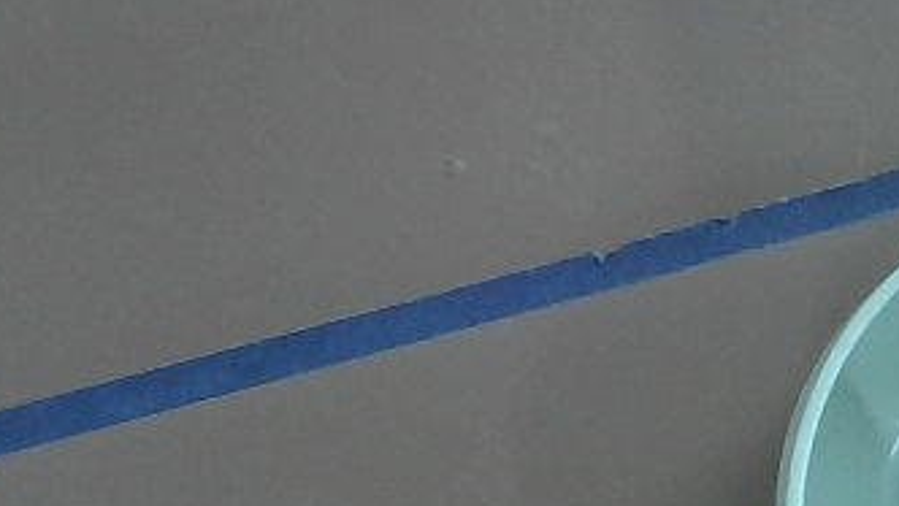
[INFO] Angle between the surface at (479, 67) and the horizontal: 0 degrees
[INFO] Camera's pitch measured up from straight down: 7 degrees
